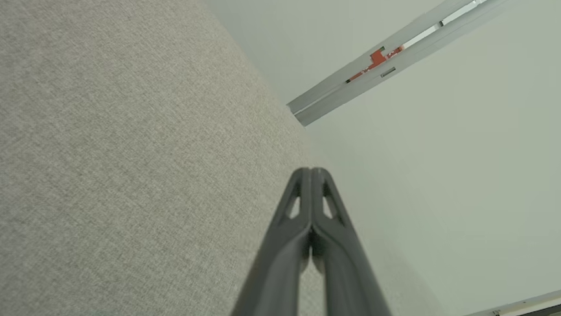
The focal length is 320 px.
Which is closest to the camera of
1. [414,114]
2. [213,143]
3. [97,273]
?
[97,273]

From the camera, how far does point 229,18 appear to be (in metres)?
0.70

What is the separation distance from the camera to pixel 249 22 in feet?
2.29

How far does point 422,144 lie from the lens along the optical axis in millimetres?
773

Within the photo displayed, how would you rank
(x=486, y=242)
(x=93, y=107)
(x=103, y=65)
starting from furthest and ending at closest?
1. (x=486, y=242)
2. (x=103, y=65)
3. (x=93, y=107)

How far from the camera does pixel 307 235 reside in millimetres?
77

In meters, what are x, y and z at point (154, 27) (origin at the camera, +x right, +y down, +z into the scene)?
(-0.111, -0.115, 0.284)

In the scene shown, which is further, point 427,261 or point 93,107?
point 427,261

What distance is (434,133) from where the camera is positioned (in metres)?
0.75

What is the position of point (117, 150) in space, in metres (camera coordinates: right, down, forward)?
(-0.099, -0.005, 0.198)

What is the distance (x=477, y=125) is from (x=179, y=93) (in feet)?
2.35

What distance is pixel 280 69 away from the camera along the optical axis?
0.74 m

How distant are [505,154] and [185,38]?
0.79 m

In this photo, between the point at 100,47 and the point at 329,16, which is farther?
the point at 329,16

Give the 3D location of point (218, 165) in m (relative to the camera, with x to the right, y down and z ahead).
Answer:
(-0.050, 0.006, 0.260)

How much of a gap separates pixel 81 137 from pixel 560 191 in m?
1.03

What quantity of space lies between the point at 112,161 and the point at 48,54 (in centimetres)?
7.5

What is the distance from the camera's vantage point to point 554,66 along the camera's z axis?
62.2cm

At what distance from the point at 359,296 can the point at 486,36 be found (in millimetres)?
748

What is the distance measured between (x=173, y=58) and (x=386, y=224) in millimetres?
819

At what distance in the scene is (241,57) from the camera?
0.40m

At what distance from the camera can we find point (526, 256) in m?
0.90
